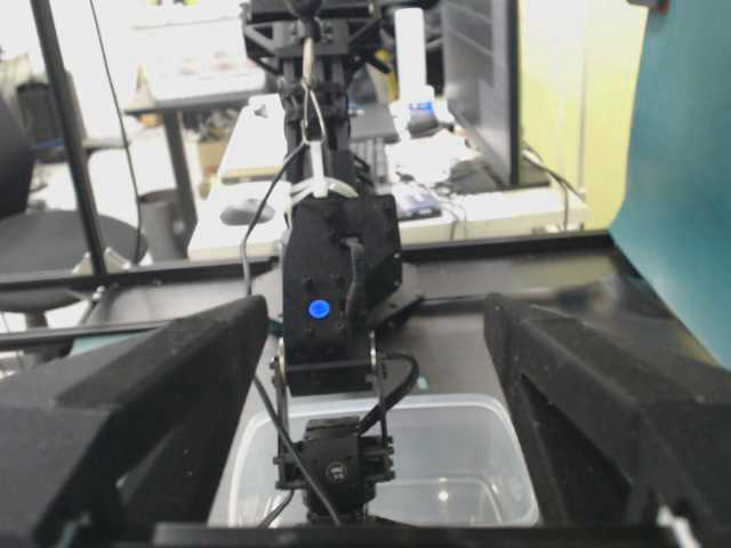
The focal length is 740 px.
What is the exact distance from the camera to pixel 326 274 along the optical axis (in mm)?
414

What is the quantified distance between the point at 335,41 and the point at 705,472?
49.3cm

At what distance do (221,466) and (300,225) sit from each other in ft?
1.004

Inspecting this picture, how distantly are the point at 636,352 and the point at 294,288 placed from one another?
1.024 feet

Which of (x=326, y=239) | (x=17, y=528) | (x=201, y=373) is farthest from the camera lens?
(x=326, y=239)

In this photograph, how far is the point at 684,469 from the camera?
7.7cm

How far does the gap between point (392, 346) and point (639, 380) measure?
2.175 feet

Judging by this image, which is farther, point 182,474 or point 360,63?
point 360,63

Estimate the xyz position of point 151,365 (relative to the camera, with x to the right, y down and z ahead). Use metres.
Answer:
(-0.029, 0.011, 0.102)

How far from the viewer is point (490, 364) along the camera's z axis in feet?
2.319

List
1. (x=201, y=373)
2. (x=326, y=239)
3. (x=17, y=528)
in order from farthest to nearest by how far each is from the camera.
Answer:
(x=326, y=239), (x=201, y=373), (x=17, y=528)

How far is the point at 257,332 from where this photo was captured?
0.149 metres

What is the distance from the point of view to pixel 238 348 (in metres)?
0.135

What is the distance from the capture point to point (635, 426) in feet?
0.276

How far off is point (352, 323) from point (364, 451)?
78 millimetres

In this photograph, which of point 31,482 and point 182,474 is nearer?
point 31,482

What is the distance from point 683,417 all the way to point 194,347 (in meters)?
0.068

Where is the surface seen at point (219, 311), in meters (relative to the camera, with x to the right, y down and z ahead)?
(-0.026, 0.005, 0.137)

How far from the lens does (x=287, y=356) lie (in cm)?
40.1

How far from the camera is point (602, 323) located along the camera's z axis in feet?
2.477

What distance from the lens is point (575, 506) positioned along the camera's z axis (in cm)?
11.6

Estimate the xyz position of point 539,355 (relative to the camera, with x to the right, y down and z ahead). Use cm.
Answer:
(2.8, 1.1, 11.8)

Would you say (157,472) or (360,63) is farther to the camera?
(360,63)
